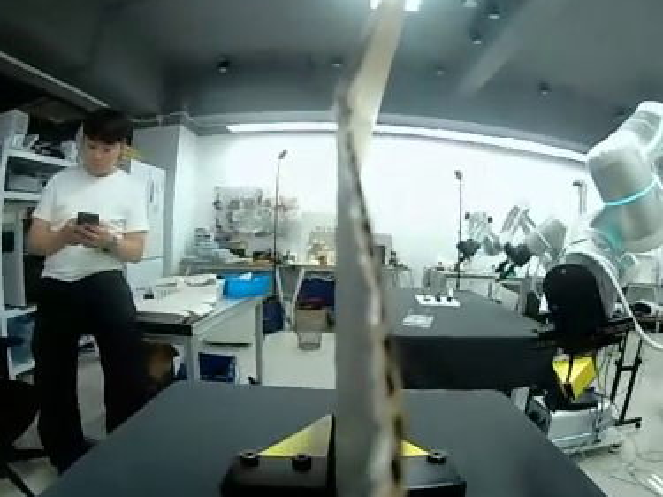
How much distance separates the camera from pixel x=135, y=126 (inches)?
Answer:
168.8
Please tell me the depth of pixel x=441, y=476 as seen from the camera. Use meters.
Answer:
0.066
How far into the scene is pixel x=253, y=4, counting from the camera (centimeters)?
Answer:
301.8
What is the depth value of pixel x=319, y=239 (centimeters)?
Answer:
477.7
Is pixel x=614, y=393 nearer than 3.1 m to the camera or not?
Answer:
Yes.
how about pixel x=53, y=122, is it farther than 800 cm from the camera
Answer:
No.
